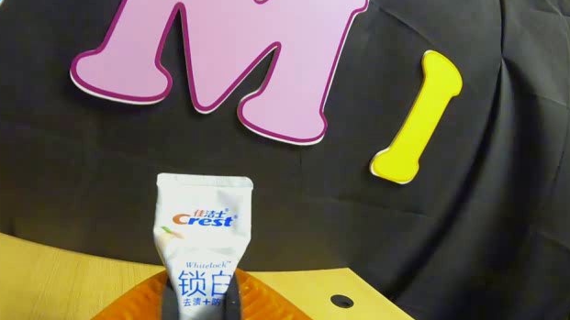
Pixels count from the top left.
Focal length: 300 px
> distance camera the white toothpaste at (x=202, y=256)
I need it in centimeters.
Around 11.9 cm.
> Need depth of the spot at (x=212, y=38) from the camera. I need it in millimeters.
Approximately 312 mm.
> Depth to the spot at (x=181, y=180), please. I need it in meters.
Maybe 0.132 m.
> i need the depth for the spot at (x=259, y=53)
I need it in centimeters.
34.8 cm.
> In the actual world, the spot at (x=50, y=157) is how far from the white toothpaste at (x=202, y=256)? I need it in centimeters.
Looks like 30.6 cm.
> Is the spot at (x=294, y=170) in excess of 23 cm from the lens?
Yes
